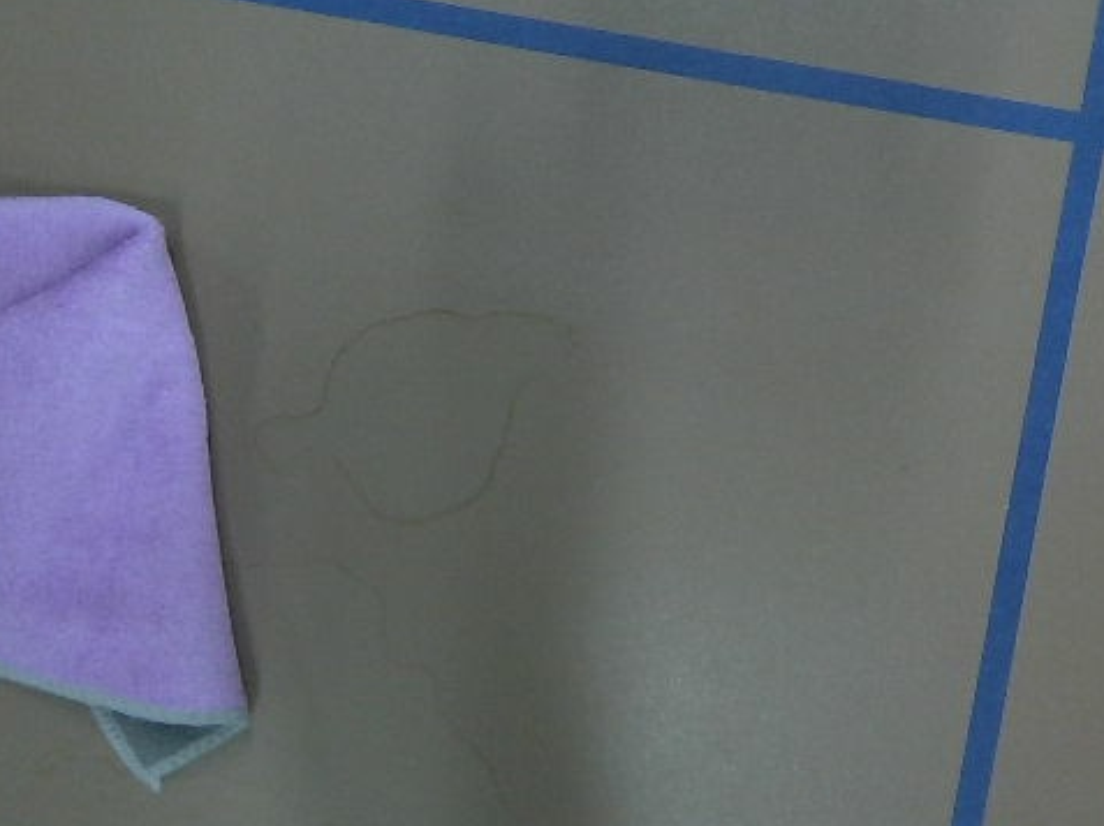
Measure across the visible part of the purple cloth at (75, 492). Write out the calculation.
True span: about 15.3 cm
Edge pixels: (75, 197), (75, 697)
Apparent span = 697 - 197 = 500 px
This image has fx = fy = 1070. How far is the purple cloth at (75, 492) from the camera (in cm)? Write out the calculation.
Distance = focal length * true span / apparent span = 1070 * 15.3 / 500 = 32.7 cm
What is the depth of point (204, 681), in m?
0.325
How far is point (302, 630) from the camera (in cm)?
34.6
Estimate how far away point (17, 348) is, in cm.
31.8
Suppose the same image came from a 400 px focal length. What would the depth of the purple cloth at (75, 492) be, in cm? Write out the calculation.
Distance = focal length * true span / apparent span = 400 * 15.3 / 500 = 12.2 cm
